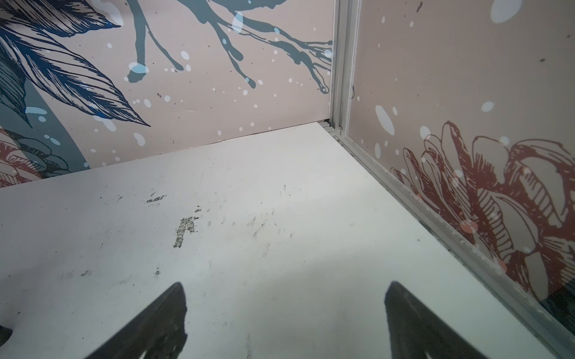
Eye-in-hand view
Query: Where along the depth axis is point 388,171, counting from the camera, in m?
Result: approximately 0.397m
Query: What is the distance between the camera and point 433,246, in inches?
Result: approximately 8.7in
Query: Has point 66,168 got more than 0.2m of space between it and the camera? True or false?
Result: true
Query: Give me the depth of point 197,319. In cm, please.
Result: approximately 18.5cm
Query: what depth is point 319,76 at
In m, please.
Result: approximately 0.466m
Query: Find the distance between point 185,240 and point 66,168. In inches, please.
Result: approximately 15.2in
